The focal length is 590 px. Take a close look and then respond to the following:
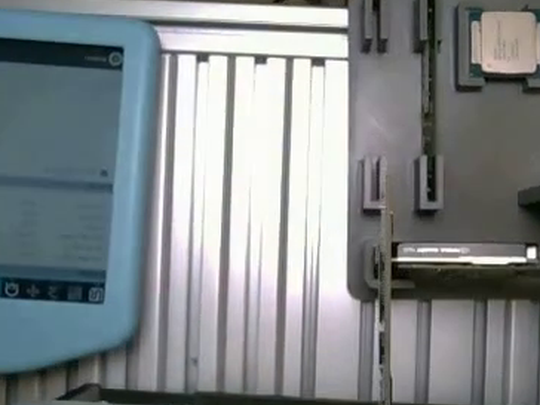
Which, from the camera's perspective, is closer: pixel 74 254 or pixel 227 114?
pixel 74 254

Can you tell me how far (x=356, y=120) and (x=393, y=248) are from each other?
0.110 m

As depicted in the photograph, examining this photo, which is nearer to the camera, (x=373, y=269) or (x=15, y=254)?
(x=373, y=269)

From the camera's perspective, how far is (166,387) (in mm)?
392

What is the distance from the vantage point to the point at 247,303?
1.304 ft

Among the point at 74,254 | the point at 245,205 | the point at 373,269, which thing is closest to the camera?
the point at 373,269

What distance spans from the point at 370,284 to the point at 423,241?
0.194ft

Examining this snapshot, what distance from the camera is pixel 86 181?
386mm

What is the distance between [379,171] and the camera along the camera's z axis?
0.386 meters

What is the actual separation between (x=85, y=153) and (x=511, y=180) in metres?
0.281

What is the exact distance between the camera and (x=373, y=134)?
1.308ft

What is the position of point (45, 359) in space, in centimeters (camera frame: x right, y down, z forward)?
(-13.7, 9.7, 36.8)

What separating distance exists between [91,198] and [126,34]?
106 mm

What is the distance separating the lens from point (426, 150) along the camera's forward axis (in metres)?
0.390

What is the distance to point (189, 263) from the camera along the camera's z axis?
40.3 centimetres

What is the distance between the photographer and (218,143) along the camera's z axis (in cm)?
41.2

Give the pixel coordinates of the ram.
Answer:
(386, 336)

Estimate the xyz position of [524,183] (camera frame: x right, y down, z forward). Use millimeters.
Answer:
(175, -14, 387)
